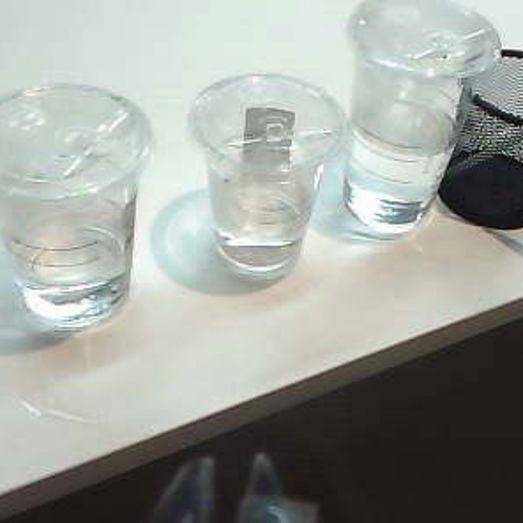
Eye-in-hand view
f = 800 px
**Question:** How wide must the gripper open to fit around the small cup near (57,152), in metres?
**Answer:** About 0.082 m.

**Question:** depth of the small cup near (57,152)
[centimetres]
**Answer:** About 41.7 cm.

